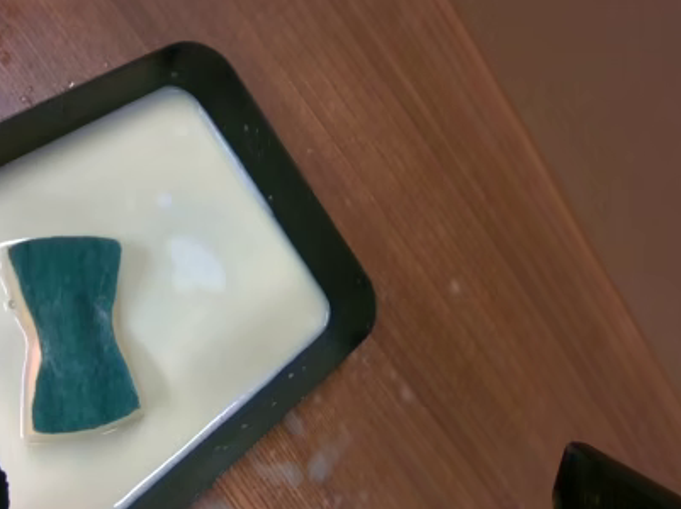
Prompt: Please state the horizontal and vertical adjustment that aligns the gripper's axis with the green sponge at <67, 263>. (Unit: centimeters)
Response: Left 9.6 centimeters / down 3.0 centimeters.

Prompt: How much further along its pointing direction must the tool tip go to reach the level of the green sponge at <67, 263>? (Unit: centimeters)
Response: 15.5 centimeters.

